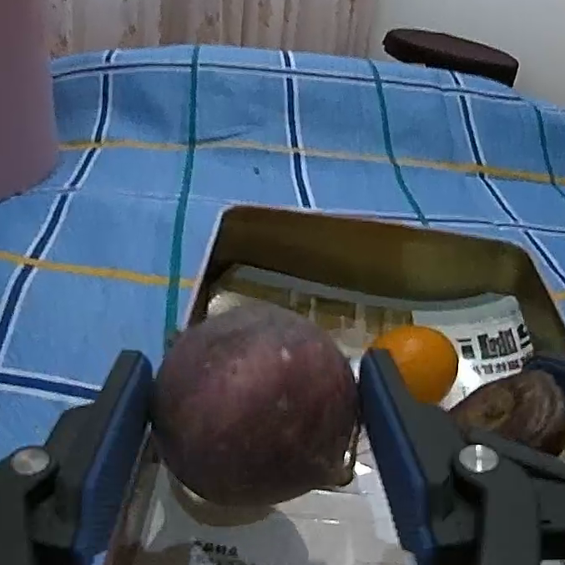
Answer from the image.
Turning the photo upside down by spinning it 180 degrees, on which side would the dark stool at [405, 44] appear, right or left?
left
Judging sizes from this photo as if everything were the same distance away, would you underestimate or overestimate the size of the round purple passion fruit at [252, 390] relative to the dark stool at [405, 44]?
overestimate
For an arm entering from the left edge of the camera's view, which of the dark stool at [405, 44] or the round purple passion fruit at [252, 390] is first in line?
the round purple passion fruit
